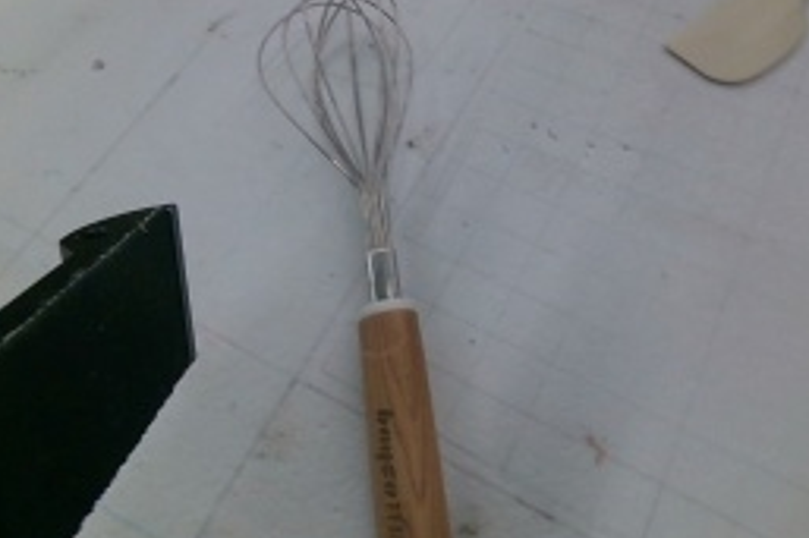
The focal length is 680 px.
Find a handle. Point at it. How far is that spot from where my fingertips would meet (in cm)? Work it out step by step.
Where the fingertips would meet: at (505, 238), depth ≈ 11.4 cm
Handle: at (398, 404), depth ≈ 21.6 cm
Ahead = object depth - fingertip depth = 21.6 - 11.4 = 10.2 cm
Right of the fingertips ≈ -2.5 cm
Down from the fingertips ≈ 5.9 cm
Straight-line distance = sqrt(ahead^2 + right^2 + down^2) = sqrt(10.2^2 + (-2.5)^2 + 5.9^2) = 12.0 cm
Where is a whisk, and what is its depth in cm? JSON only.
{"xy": [332, 55], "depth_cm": 31.5}
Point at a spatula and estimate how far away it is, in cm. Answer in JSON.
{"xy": [744, 33], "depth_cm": 31.2}
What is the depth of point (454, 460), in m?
0.226
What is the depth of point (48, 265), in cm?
26.7
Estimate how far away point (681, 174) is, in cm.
27.8
